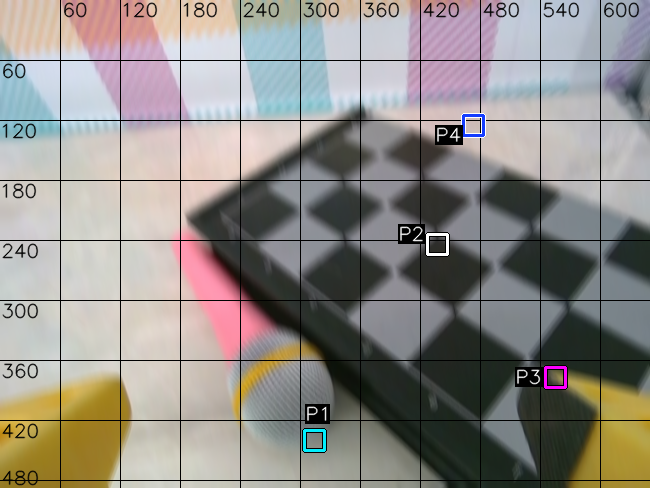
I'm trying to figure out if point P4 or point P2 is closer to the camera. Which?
point P2
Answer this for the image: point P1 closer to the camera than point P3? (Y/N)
N
